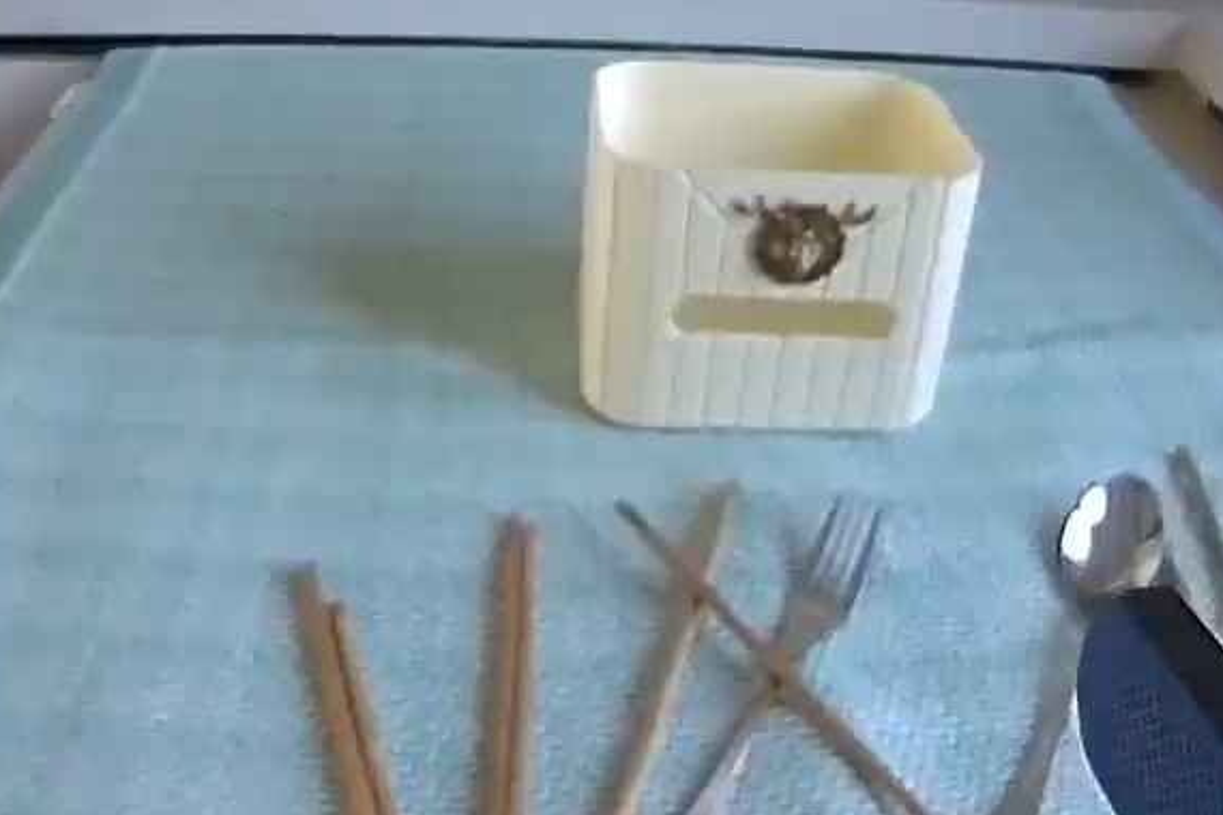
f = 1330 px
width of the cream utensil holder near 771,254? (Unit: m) 0.157
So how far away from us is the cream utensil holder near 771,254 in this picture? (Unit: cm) 52.4
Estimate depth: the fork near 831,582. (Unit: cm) 47.4
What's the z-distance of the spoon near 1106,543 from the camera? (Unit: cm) 47.0
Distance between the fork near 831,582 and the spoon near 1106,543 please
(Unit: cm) 11.2
